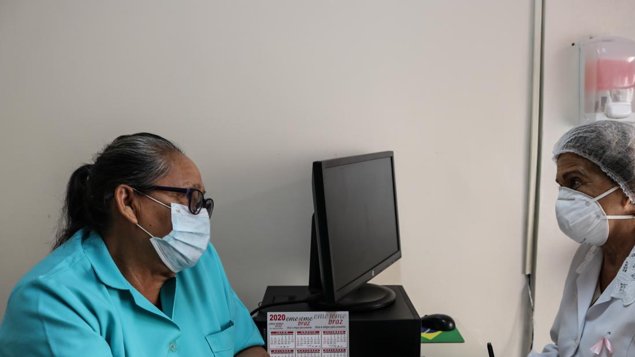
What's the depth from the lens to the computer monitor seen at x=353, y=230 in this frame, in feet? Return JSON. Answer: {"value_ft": 4.9}
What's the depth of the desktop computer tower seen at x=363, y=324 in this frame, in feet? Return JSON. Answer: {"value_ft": 4.9}
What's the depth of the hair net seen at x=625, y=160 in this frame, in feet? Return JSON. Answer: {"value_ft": 4.2}
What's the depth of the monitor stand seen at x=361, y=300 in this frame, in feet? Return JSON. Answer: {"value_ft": 5.1}
